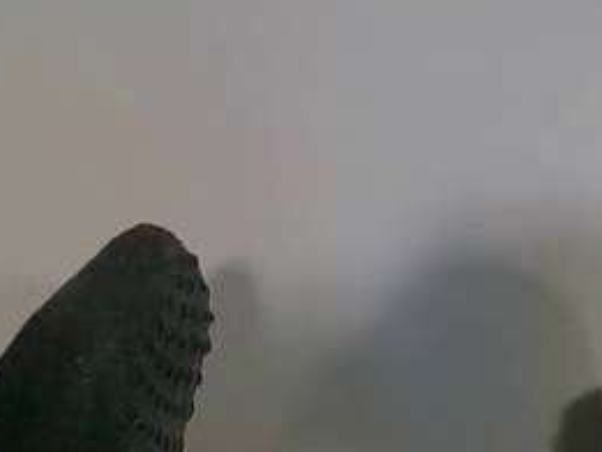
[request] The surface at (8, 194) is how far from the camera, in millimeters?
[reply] around 134 millimeters
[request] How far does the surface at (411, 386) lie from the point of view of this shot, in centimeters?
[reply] around 11.2 centimeters
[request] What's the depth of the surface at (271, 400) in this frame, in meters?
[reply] around 0.112 meters
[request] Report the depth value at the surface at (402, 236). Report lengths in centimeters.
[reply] around 12.5 centimeters
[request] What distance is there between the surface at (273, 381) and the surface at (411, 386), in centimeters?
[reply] around 1.7 centimeters
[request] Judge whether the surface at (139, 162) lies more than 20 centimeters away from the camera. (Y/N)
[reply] N
